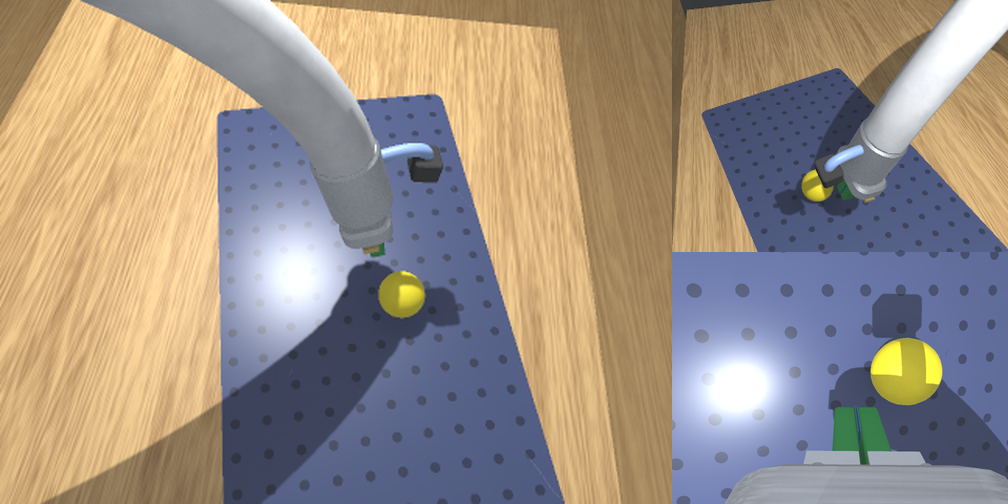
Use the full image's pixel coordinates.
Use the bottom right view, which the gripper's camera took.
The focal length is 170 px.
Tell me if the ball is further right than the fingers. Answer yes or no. Yes.
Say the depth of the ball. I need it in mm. 121
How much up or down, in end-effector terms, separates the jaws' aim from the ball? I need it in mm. 26 up
